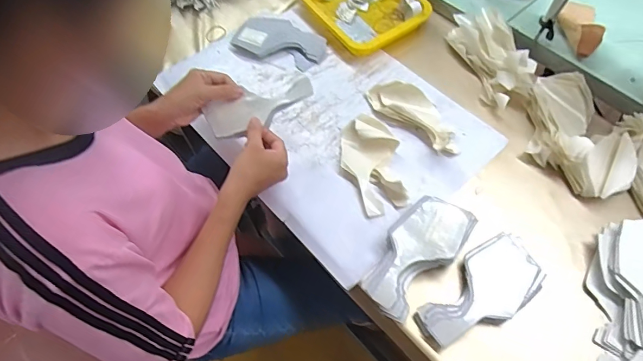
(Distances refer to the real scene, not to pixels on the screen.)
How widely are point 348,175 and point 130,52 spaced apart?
0.403 meters

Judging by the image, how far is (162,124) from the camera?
677 mm

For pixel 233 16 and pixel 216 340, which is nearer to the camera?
pixel 216 340

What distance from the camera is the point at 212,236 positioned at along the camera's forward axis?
1.931ft

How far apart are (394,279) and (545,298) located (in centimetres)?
22.4

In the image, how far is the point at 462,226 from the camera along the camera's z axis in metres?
0.605

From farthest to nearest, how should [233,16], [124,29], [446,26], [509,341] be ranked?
[233,16]
[446,26]
[509,341]
[124,29]

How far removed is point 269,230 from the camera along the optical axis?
4.343 ft

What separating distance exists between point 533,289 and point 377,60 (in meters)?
0.495

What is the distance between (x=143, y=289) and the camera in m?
0.438

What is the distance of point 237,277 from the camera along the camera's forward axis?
0.734m

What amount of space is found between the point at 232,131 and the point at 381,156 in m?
0.252

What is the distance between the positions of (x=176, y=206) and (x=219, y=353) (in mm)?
332

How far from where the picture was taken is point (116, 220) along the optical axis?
0.410 m

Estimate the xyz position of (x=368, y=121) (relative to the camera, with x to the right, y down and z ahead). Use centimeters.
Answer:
(8.2, -10.2, 73.5)

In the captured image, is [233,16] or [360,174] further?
[233,16]

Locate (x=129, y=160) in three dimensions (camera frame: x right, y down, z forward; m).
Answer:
(-0.216, -0.022, 0.474)

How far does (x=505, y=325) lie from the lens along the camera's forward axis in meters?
0.592

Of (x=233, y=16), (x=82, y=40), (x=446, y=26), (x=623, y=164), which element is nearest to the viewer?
(x=82, y=40)

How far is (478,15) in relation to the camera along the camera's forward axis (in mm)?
802

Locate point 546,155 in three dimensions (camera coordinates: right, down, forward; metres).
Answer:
(0.368, -0.041, 0.693)

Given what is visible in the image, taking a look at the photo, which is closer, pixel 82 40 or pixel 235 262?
pixel 82 40

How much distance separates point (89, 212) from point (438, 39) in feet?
2.386
